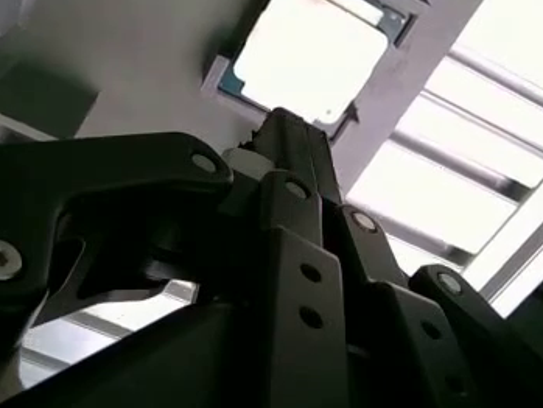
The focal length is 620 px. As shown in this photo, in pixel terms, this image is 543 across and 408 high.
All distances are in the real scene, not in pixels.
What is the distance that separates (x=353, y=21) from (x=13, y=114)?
0.385ft

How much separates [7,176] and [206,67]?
0.499 feet

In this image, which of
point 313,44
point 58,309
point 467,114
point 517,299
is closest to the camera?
point 58,309

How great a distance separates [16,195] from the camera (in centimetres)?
8.3

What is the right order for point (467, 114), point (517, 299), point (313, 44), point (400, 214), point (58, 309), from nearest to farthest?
1. point (58, 309)
2. point (313, 44)
3. point (467, 114)
4. point (400, 214)
5. point (517, 299)

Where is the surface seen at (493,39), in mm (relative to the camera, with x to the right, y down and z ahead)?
(82, -61, 230)

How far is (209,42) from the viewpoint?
224 millimetres

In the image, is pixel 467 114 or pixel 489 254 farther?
pixel 489 254

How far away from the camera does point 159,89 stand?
234 millimetres

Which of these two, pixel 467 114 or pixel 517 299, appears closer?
pixel 467 114

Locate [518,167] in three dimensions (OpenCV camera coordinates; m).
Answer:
(0.103, -0.015, 0.261)

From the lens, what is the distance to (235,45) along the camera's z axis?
224 millimetres

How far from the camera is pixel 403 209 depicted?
27.3 centimetres

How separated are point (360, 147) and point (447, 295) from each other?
5.43 inches

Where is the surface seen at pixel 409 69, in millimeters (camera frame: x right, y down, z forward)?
(51, -50, 229)

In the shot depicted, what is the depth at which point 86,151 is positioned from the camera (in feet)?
0.328

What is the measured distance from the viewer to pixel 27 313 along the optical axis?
2.79 inches

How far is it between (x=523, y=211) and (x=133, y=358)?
0.237 meters

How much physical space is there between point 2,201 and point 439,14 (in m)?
0.179

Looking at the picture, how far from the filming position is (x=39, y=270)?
0.074 m

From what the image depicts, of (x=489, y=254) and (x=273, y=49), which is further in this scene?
(x=489, y=254)

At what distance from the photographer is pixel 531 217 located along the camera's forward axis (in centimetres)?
27.4

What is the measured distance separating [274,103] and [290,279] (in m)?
0.141
